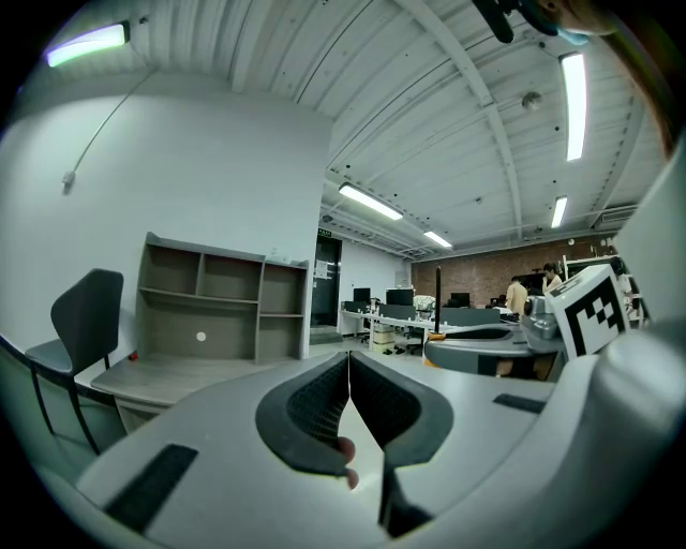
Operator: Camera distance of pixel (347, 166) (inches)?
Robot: 80.6in
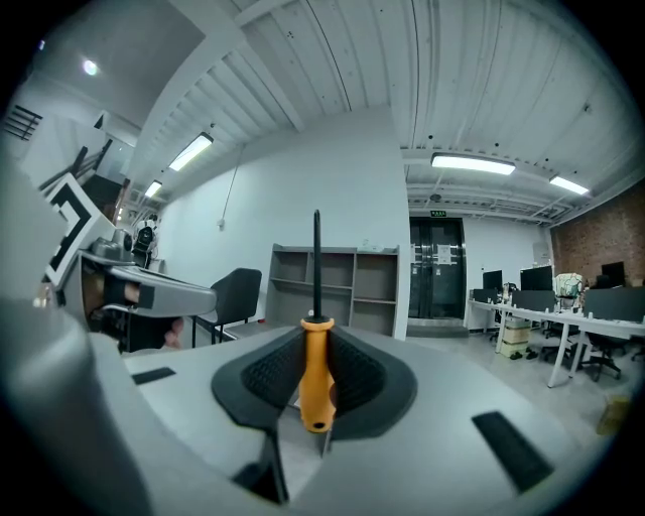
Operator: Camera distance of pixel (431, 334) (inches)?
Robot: 97.2in
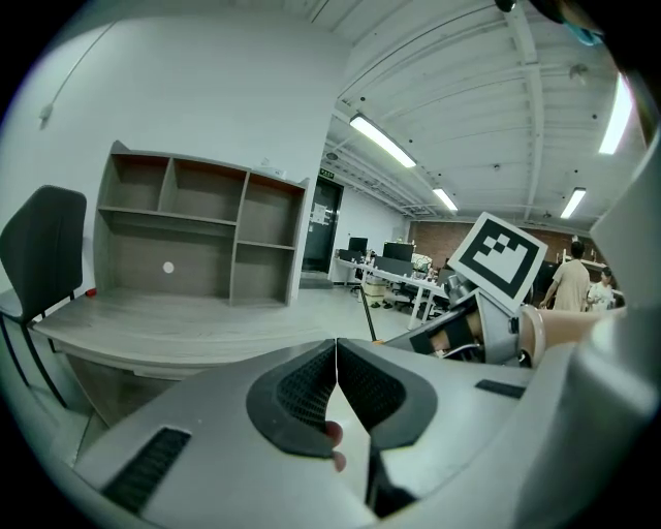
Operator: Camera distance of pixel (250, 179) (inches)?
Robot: 23.0in
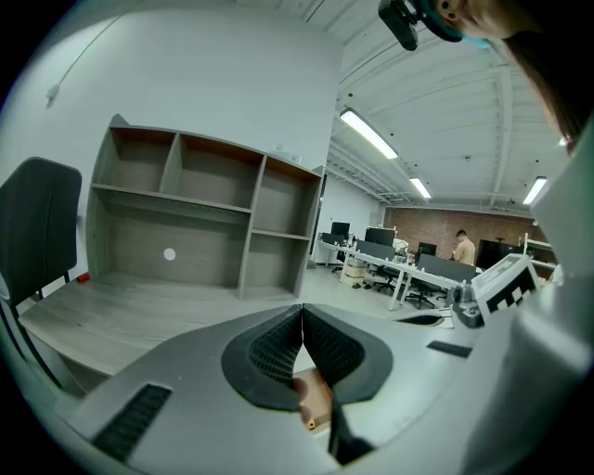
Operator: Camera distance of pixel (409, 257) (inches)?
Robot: 84.0in
